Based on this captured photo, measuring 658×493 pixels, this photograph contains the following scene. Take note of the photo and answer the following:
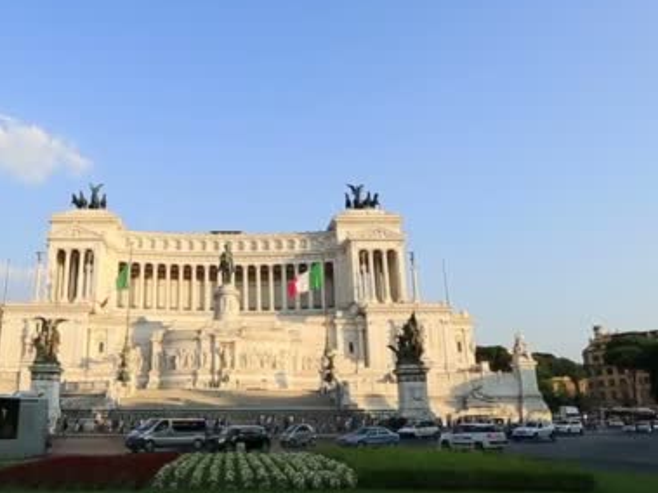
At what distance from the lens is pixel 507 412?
54478mm

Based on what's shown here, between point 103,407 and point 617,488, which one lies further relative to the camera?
point 103,407

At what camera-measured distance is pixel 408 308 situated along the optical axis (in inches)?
2973

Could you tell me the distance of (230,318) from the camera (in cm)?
6462

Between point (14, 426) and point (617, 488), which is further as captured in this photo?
point (14, 426)

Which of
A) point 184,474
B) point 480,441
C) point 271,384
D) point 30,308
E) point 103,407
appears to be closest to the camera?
point 184,474

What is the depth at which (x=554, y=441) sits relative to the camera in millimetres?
34883

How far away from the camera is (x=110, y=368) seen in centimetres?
5943

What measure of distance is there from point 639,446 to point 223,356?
38357mm

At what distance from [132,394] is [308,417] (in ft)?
53.9

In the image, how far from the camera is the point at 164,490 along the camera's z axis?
12.7 m

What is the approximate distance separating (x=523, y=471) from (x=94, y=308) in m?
67.6

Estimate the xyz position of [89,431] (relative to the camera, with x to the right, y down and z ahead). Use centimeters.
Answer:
(-1417, 1096, 3628)

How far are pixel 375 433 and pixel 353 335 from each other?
47.1m

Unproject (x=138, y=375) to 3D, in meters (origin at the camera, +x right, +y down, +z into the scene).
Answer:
(-18.62, 12.64, 60.00)

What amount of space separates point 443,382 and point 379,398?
31.6 feet

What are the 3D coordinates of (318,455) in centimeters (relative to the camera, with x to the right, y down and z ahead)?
(-29, 551, 1639)

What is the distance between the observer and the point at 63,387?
50452 mm

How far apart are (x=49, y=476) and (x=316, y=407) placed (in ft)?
110

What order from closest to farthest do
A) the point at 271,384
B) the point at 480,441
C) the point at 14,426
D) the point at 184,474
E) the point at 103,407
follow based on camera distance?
the point at 184,474, the point at 14,426, the point at 480,441, the point at 103,407, the point at 271,384

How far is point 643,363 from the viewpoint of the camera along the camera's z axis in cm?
8117

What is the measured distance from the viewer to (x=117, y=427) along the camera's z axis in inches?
1470

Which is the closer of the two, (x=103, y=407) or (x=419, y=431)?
(x=419, y=431)
